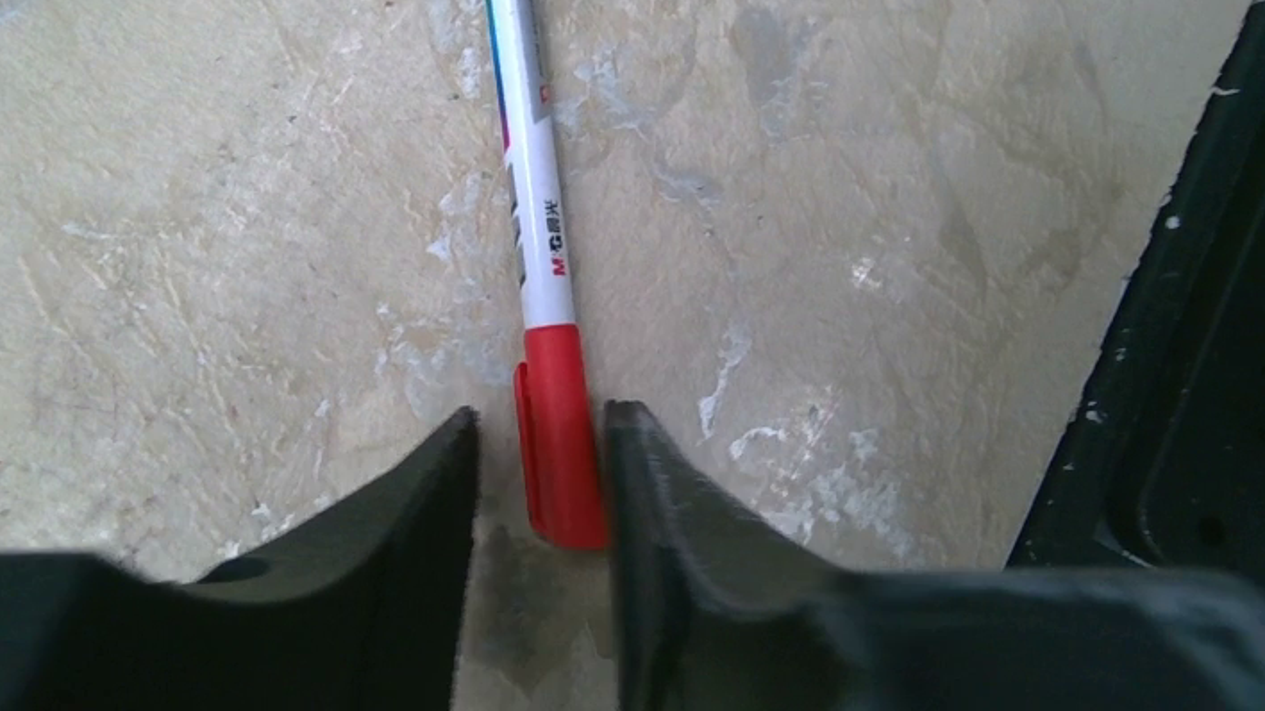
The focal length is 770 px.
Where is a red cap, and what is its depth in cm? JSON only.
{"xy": [558, 451], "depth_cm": 14.4}
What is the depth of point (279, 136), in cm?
15.7
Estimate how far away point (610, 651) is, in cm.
14.8
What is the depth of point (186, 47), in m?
0.158
